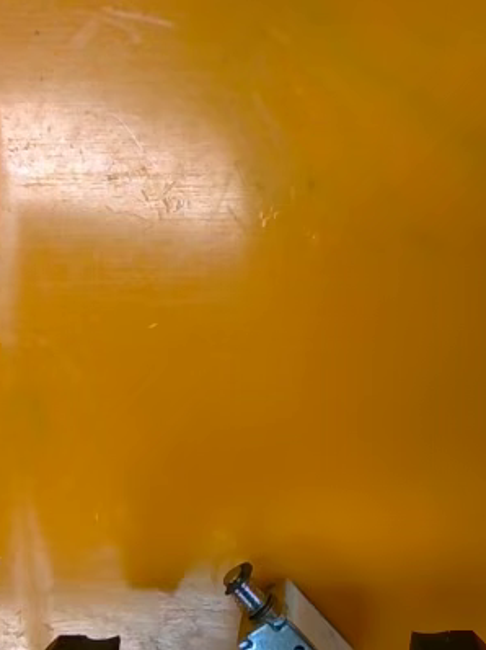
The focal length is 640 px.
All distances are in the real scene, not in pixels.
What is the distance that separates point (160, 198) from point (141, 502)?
5.2cm

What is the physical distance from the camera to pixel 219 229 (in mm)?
101

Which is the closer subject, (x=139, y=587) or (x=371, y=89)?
(x=371, y=89)

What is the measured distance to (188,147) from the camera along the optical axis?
0.325ft

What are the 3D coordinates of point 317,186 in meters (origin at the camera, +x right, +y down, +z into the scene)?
(0.011, -0.021, 0.099)

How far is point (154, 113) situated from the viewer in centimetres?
9.9

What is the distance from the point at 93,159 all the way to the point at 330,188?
0.037m

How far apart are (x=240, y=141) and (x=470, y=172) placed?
0.115 feet

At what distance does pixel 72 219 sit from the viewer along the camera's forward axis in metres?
0.103

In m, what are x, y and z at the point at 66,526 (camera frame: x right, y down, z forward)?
(-0.031, 0.036, 0.114)

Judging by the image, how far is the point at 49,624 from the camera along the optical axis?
0.388 ft

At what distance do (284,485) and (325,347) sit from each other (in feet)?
0.083

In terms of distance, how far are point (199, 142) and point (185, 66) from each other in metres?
0.011

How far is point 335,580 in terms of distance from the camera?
0.366 feet

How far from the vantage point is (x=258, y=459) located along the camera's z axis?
0.108m

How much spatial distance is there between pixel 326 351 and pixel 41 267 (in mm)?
48

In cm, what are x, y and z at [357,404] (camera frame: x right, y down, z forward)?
(1.9, 1.3, 10.5)

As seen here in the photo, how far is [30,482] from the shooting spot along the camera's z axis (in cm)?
11.3

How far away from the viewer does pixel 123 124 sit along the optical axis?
9.9cm
